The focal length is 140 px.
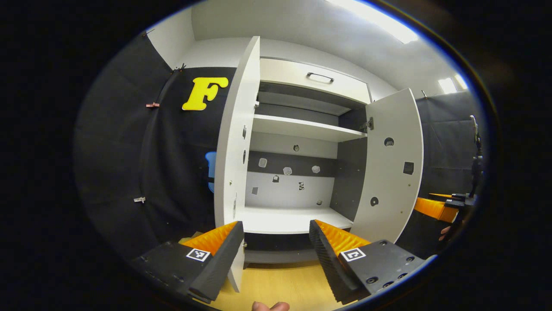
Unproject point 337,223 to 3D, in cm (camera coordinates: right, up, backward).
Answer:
(28.3, -33.5, -51.9)

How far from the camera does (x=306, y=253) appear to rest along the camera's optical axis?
0.495 m

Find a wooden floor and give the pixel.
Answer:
(280,285)

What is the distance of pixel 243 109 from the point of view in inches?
9.67

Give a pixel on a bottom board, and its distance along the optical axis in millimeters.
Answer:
(293, 218), 602 millimeters

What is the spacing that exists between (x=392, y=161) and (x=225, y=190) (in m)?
0.483

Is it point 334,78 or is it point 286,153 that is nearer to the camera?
point 334,78

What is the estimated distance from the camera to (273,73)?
0.434m

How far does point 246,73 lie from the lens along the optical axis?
0.192 meters

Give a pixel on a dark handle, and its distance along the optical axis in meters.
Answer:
(321,75), 0.445 meters

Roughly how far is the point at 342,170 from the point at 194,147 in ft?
2.882

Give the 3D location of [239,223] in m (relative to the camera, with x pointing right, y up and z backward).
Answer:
(-0.040, -0.083, -0.136)

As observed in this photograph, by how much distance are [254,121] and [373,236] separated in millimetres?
665

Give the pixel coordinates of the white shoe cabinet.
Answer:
(297,129)

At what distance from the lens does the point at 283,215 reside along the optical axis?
0.638 m

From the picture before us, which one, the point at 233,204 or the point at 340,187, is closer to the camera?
the point at 233,204

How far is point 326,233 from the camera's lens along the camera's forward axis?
99 millimetres

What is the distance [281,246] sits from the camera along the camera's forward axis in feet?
1.773

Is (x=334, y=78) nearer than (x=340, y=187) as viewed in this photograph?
Yes

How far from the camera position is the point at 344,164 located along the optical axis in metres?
0.673

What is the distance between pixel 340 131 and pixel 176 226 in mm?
1228
